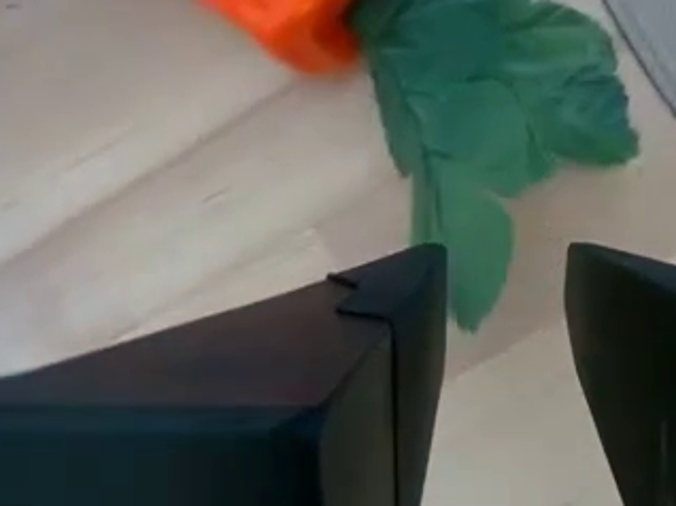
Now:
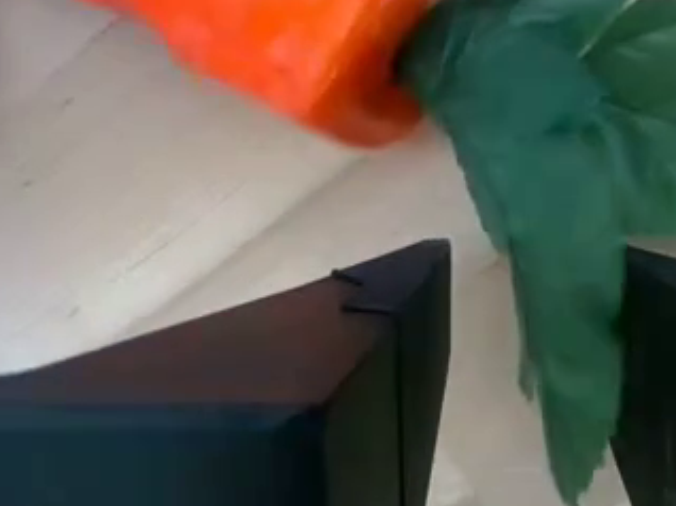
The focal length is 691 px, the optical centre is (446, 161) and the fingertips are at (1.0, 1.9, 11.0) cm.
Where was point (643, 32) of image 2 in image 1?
[537, 26]
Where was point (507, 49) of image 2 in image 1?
[442, 17]
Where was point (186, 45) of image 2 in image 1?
out of view
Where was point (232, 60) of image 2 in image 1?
out of view
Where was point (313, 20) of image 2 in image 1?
out of view
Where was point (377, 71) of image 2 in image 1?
[333, 13]
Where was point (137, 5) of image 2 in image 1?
out of view
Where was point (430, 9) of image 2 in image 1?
out of view
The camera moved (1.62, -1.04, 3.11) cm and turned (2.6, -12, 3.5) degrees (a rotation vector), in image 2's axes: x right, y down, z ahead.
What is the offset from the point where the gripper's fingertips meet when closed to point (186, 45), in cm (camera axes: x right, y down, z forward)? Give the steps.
Same point in image 1: out of view, so can't triangulate
Depth by eye ≈ 12.1 cm
Right of the camera = (x - centre x) × depth / focal length = (186 - 446) × 12.1 / 691 = -4.6 cm
Down from the camera = (y - centre y) × depth / focal length = (45 - 161) × 12.1 / 691 = -2.0 cm
From the fingertips = (right, down, depth) - fingertips = (-4.6, -2.0, 12.1) - (1.0, 1.9, 11.0) = (-5.6, -3.9, 1.1) cm
Between the fingers? no
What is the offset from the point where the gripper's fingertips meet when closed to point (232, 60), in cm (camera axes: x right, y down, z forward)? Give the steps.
Same point in image 1: out of view, so can't triangulate
Depth by eye ≈ 11.6 cm
Right of the camera = (x - centre x) × depth / focal length = (232 - 446) × 11.6 / 691 = -3.6 cm
Down from the camera = (y - centre y) × depth / focal length = (60 - 161) × 11.6 / 691 = -1.7 cm
From the fingertips = (right, down, depth) - fingertips = (-3.6, -1.7, 11.6) - (1.0, 1.9, 11.0) = (-4.6, -3.6, 0.6) cm
Between the fingers? no
